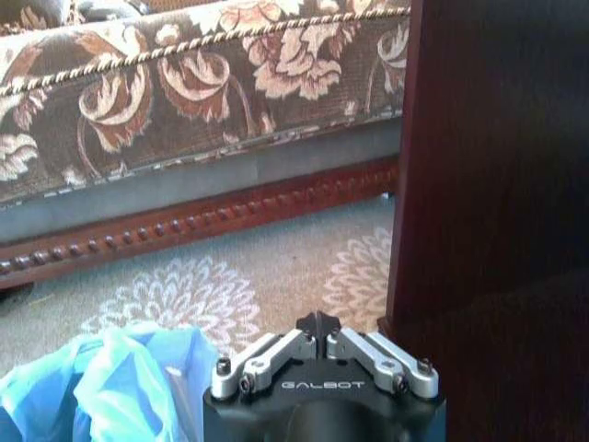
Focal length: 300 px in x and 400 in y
Prompt: What's the as-the-crow-flies distance from point (x=205, y=356) to point (x=417, y=149)? (Unit: centimeters) A rough figure will do.
Response: 34

Prompt: Calculate the distance from point (x=95, y=130) to point (x=358, y=52). (Unit: centimeters) A rough figure will do.
Response: 54

Prompt: is point (x=95, y=130) more distant from the lens than point (x=205, y=356)
Response: Yep.

Prompt: Which is closer to the camera if you compare point (x=417, y=149) and point (x=250, y=124)?
Response: point (x=417, y=149)

